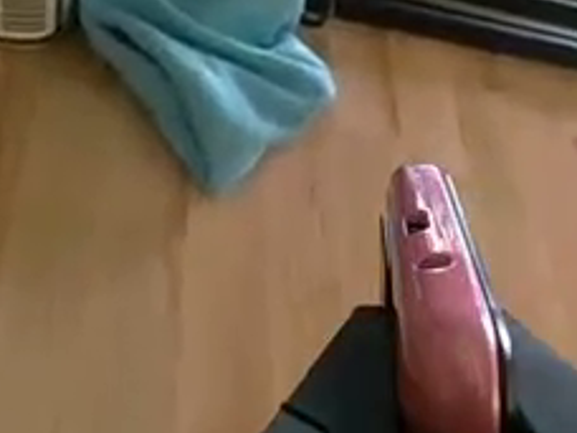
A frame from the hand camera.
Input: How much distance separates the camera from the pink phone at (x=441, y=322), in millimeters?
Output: 82 mm
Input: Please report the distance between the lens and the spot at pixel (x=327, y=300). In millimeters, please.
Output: 436 mm
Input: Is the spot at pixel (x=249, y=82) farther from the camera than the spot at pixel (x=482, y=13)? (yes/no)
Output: No
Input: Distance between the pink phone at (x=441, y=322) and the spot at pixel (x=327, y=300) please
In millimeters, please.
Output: 356 mm
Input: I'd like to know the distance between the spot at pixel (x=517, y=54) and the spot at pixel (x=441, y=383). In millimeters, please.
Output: 576 mm
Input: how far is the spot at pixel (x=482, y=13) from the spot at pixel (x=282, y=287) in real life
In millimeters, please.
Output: 301 mm
